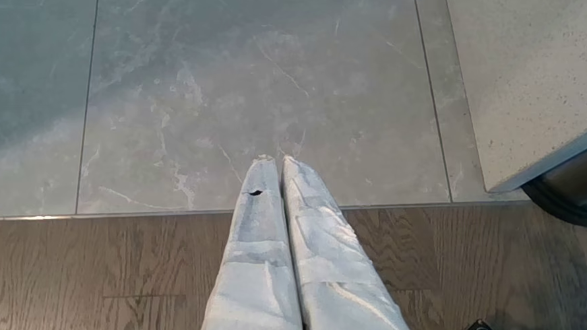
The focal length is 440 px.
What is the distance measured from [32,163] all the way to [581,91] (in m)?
0.785

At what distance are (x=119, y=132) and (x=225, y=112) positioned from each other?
0.186 meters

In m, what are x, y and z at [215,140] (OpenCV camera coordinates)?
(-0.136, -0.041, 0.742)

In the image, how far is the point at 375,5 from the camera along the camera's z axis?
87.8 cm

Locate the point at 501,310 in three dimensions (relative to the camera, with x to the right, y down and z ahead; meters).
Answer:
(0.309, 0.220, 0.683)

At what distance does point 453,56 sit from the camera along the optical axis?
848 millimetres

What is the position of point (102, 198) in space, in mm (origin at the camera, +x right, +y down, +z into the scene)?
(-313, 54, 682)

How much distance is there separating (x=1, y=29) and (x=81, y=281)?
519 mm

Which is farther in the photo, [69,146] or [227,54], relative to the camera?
[227,54]

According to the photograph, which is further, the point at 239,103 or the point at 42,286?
the point at 239,103

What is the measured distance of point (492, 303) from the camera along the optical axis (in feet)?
2.251

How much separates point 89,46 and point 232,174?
37.4cm

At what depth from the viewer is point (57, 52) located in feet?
2.557

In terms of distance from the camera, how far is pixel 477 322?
664mm

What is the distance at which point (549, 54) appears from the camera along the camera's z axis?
60.2cm

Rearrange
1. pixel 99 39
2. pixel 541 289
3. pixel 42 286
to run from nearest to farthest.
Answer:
pixel 42 286 < pixel 541 289 < pixel 99 39

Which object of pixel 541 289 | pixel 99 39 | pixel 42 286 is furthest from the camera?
pixel 99 39

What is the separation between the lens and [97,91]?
0.756 m

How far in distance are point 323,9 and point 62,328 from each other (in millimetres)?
719

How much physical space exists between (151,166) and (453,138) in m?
0.515

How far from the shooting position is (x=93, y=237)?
2.154ft

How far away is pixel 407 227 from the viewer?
0.717 metres

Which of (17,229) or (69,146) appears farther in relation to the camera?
(69,146)
